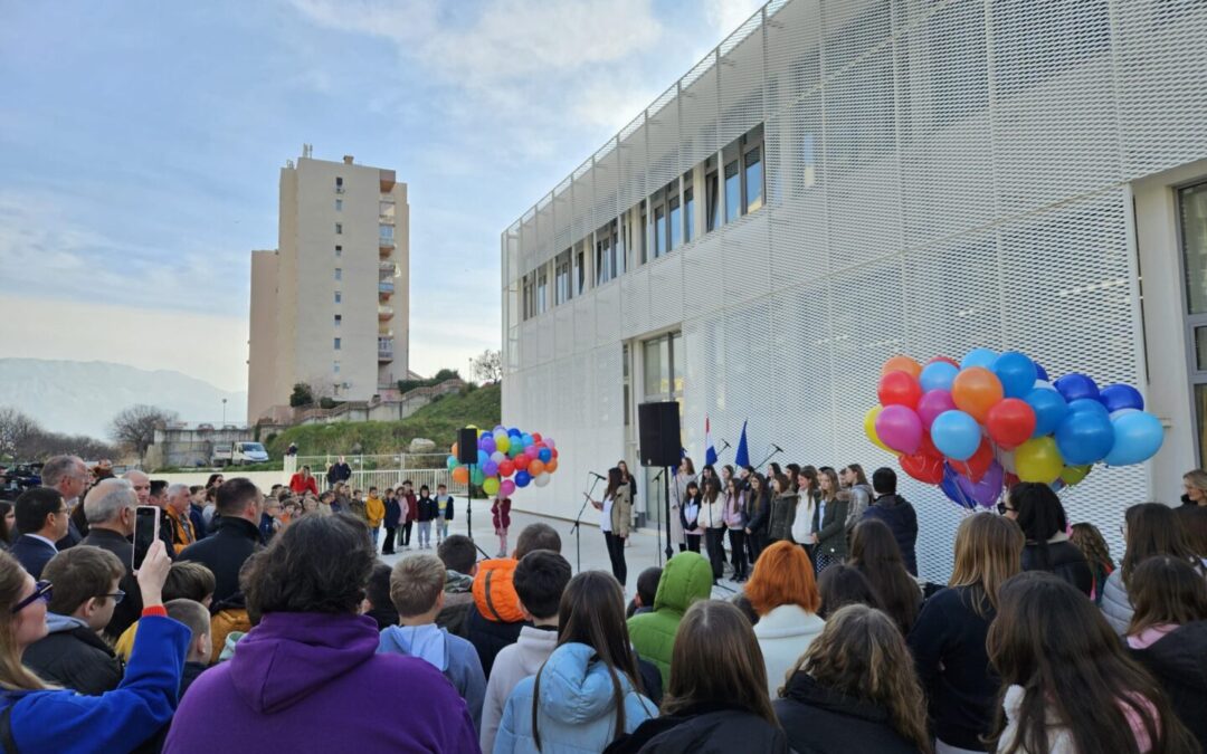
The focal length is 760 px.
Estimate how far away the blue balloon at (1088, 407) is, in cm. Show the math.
Edge pixels: (1067, 405), (1107, 410)
True span ≈ 35.2 cm
Span in the image = sqrt((1107 - 1067)^2 + (410 - 405)^2) = 40 px
Distance = focal length * true span / span in the image = 760 * 35.2 / 40 = 668.8 cm
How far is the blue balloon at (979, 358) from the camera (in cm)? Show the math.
Edge pixels: (962, 358), (997, 358)
True span ≈ 32.7 cm
Span in the image = 997 - 962 = 35 px
Distance = focal length * true span / span in the image = 760 * 32.7 / 35 = 710.1 cm
